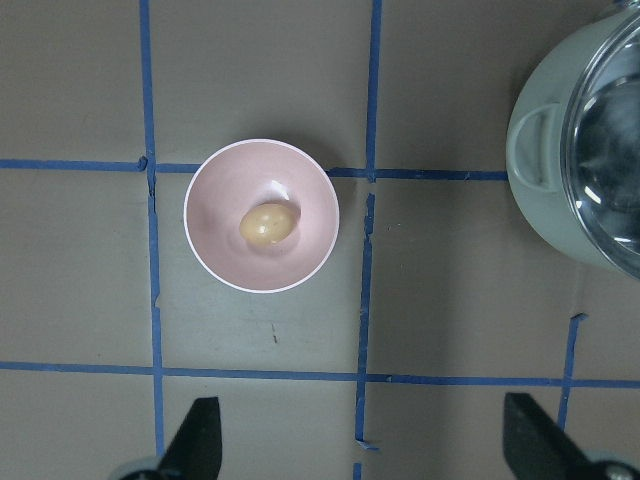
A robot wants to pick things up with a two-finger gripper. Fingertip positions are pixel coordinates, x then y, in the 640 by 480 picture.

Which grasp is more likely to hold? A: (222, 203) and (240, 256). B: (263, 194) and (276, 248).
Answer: B

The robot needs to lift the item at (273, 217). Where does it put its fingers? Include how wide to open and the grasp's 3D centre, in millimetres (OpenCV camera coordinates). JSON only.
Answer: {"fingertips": [[268, 193], [271, 250]], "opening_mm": 62, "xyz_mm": [-59, -18, 499]}

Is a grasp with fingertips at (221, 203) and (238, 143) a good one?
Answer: No

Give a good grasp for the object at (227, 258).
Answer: [[208, 150], [251, 197]]

